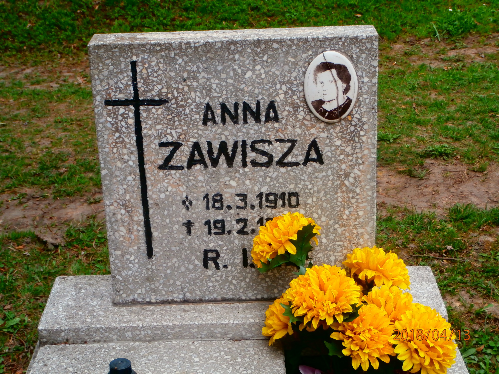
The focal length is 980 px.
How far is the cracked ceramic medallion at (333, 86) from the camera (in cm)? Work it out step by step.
Edges: (330, 50), (330, 122)
Physical size: about 14.1 cm
Size in pixels = 122 - 50 = 72 px
Distance from the camera = focal length * physical size / size in pixels = 980 * 14.1 / 72 = 191.9 cm
